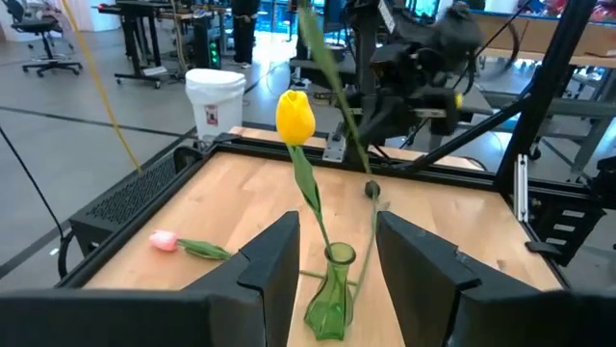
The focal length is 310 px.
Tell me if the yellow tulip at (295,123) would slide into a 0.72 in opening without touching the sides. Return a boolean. False
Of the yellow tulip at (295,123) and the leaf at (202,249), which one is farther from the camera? The leaf
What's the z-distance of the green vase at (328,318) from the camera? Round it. 16 in
